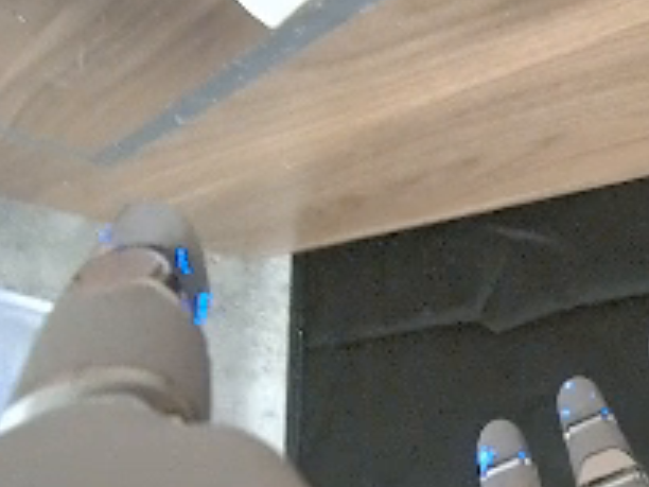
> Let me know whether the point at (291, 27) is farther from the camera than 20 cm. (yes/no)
yes
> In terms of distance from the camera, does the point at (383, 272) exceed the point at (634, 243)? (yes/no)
yes
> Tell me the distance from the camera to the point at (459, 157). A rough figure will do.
It's 54 cm away.
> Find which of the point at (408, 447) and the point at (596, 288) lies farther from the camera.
The point at (408, 447) sits farther back.
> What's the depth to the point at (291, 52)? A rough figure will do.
Approximately 44 cm.
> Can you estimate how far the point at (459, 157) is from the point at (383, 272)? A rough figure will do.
Straight line: 28 cm.
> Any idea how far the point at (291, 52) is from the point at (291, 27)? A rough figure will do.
That's roughly 3 cm.
